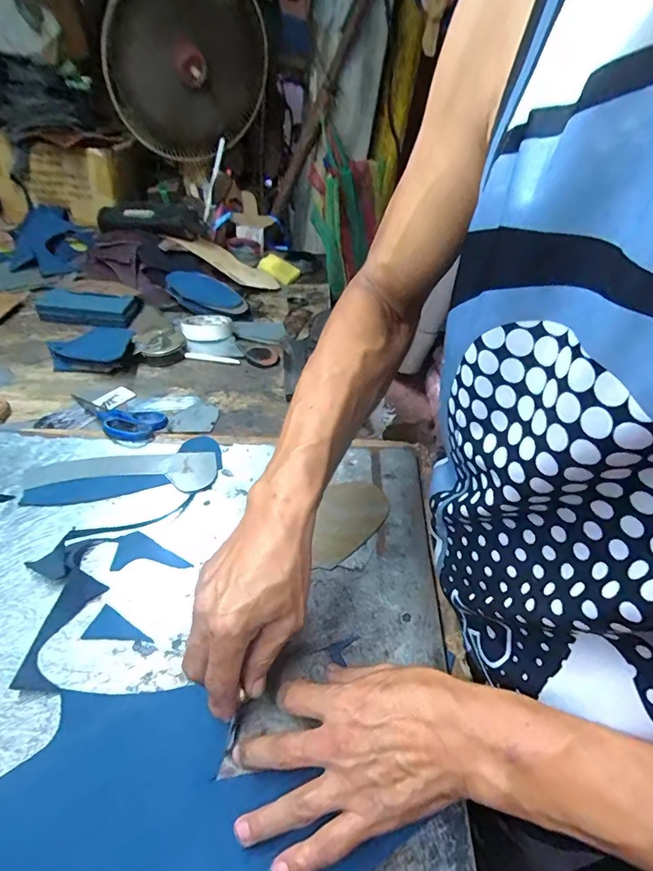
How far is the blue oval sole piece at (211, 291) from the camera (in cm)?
88.2
